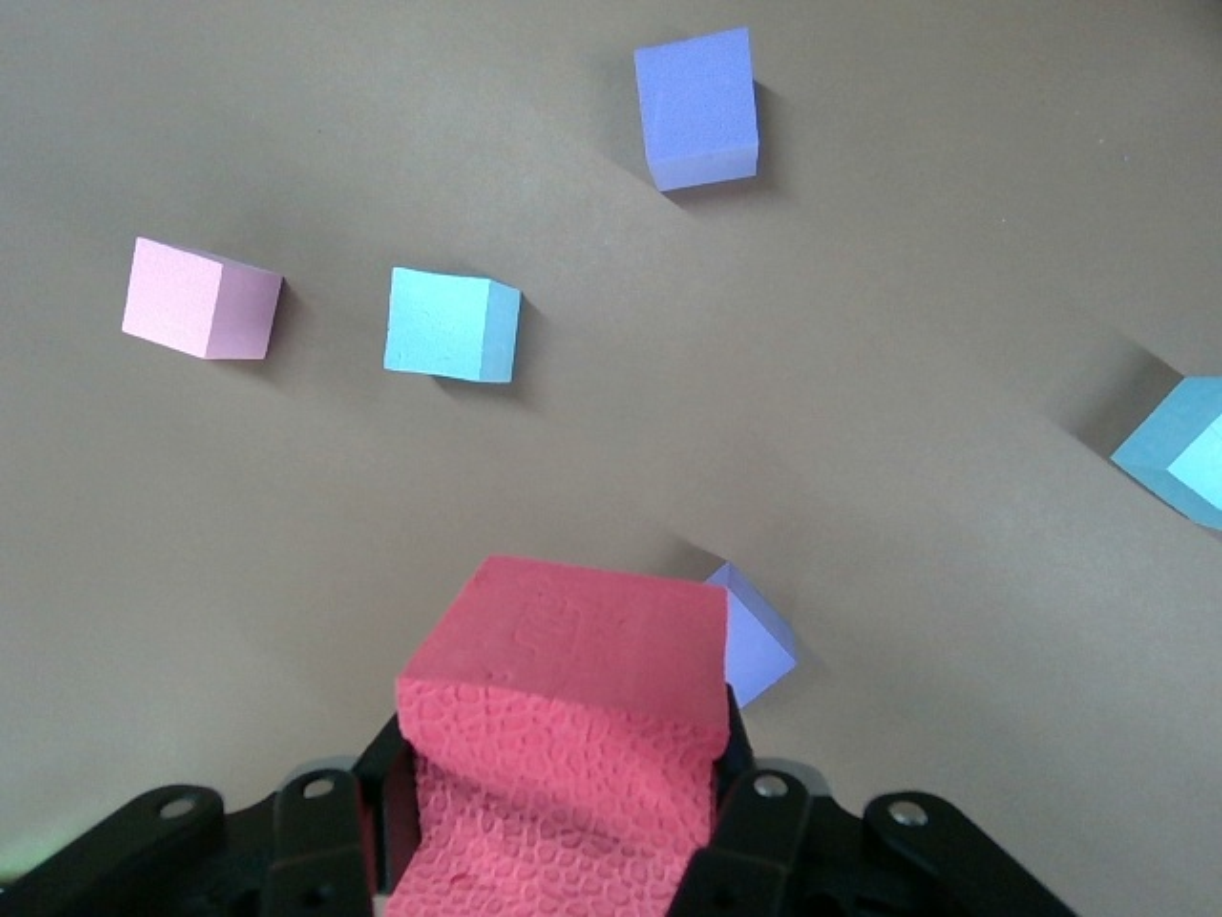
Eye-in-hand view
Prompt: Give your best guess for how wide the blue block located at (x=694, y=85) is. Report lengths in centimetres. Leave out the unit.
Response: 6

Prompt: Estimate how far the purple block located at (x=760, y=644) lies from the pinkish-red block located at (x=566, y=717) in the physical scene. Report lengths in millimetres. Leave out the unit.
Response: 308

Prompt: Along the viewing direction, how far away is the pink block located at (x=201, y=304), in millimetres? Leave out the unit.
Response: 448

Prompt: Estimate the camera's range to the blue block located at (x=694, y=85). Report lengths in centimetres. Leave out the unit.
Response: 39

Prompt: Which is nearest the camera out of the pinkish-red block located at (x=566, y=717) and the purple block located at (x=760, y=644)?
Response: pinkish-red block

